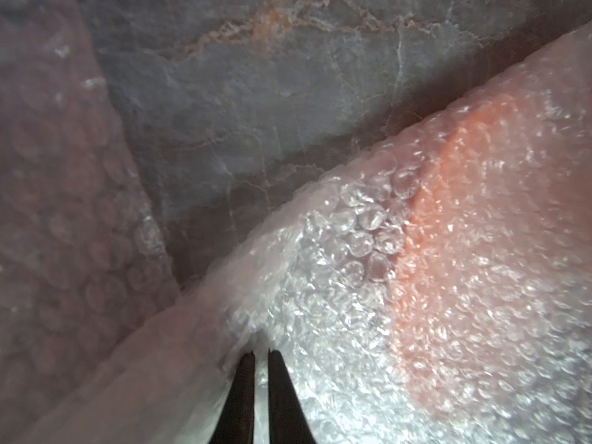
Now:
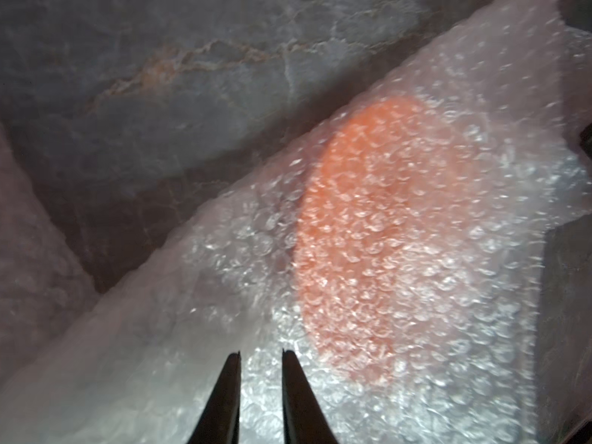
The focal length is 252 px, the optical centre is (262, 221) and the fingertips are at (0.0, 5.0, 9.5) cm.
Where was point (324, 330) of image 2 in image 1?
[407, 349]
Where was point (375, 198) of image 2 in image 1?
[480, 211]
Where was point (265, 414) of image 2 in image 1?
[339, 436]
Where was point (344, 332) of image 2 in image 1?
[422, 352]
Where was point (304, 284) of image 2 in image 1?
[399, 297]
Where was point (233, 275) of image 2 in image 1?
[325, 274]
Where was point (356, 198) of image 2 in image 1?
[464, 207]
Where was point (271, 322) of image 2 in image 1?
[355, 333]
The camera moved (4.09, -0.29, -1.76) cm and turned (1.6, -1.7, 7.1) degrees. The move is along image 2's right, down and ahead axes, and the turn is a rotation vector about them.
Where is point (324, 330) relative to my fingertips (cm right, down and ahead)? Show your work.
Same point in image 1: (407, 349)
Lens distortion: small
Without the rotation = (407, 349) rotated by (-1.6, 1.7, -7.1) degrees = (435, 340)
Disparity in x = 435 − 324 = 111 px
Pixels from centre = 435 − 262 = 173 px
Depth = (focal length × move right − pixels from centre × move ahead) ÷ disparity = (252 × 4.09 − 173 × (-1.76)) ÷ 111 = (1030.68 − (-304.48)) ÷ 111 = 1335.16 ÷ 111 = 12.0 cm
Right of the camera ≈ 3.0 cm
Down from the camera ≈ 4.9 cm
Offset = (right, down, depth) − fingertips = (3.0, 4.9, 12.0) − (0.0, 5.0, 9.5) = (3.0, -0.1, 2.5) cm
Would closing now pinch that exact spot? no
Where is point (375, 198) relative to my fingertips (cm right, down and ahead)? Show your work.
Same point in image 1: (480, 211)
Lens distortion: small
Without the rotation = (480, 211) rotated by (-1.6, 1.7, -7.1) degrees = (490, 190)
Disparity in x = 490 − 375 = 115 px
Pixels from centre = 490 − 262 = 228 px
Depth = (focal length × move right − pixels from centre × move ahead) ÷ disparity = (252 × 4.09 − 228 × (-1.76)) ÷ 115 = (1030.68 − (-401.28)) ÷ 115 = 1431.96 ÷ 115 = 12.5 cm
Right of the camera = (x − centre x) × depth ÷ focal length = (375 − 262) × 12.5 ÷ 252 = 5.6 cm
Down from the camera = (y − centre y) × depth ÷ focal length = (198 − 221) × 12.5 ÷ 252 = -1.1 cm
Offset = (right, down, depth) − fingertips = (5.6, -1.1, 12.5) − (0.0, 5.0, 9.5) = (5.6, -6.1, 3.0) cm
Would closing now pinch that exact spot? no
